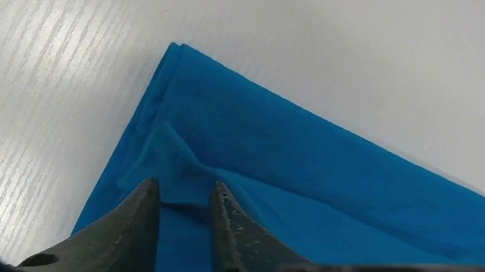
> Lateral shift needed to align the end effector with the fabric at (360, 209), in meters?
Right: 0.097 m
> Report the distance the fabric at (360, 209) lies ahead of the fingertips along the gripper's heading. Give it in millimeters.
32 mm
